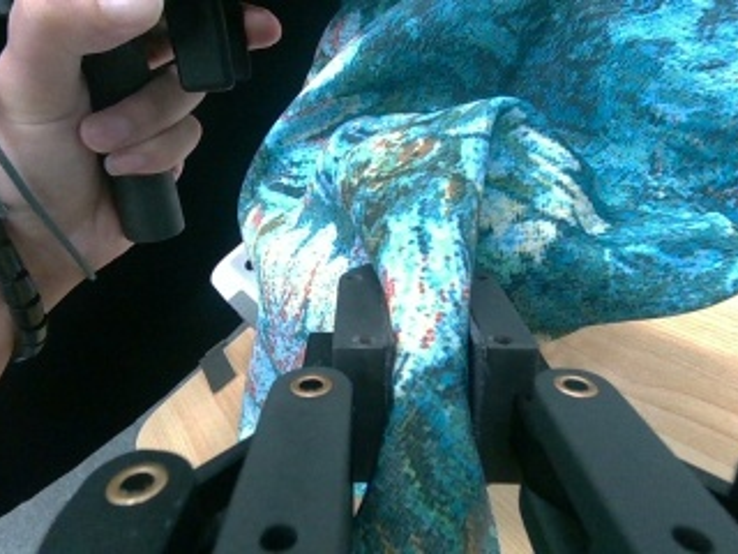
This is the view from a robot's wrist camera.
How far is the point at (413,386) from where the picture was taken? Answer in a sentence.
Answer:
I'd say 7.8 centimeters.
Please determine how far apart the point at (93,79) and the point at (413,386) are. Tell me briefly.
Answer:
16.5 centimeters or so.
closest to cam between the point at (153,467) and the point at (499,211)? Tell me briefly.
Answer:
the point at (153,467)
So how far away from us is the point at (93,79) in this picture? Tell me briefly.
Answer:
17.4 centimeters from the camera.
